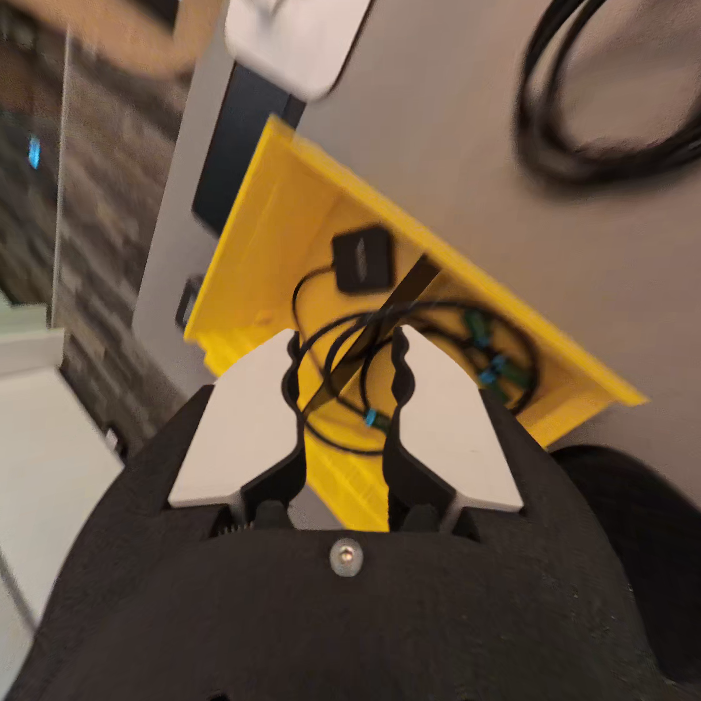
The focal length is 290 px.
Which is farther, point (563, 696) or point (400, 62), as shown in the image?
point (400, 62)

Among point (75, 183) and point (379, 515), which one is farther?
point (75, 183)

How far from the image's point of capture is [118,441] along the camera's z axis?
2243 millimetres

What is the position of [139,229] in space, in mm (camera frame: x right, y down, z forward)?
(-1209, -693, 1683)

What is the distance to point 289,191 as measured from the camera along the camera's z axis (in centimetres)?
25.0

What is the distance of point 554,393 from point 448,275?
128mm

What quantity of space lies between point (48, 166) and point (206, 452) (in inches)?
124.78

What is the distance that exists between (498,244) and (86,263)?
2750 mm

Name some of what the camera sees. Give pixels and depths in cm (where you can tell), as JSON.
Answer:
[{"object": "yellow bin", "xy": [265, 227], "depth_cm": 26.0}, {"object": "thick black cable", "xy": [538, 144]}]

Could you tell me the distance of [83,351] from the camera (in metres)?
2.38

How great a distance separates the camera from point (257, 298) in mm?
325

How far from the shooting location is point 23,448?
2088 mm

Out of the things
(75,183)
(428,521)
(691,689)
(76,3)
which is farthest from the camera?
(75,183)

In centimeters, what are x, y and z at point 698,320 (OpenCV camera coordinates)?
(23.3, -2.0, 19.7)

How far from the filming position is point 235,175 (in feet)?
1.17

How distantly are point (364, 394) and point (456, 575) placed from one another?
0.869 feet

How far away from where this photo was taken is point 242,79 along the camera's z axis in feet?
1.07

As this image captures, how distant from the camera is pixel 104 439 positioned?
7.823ft
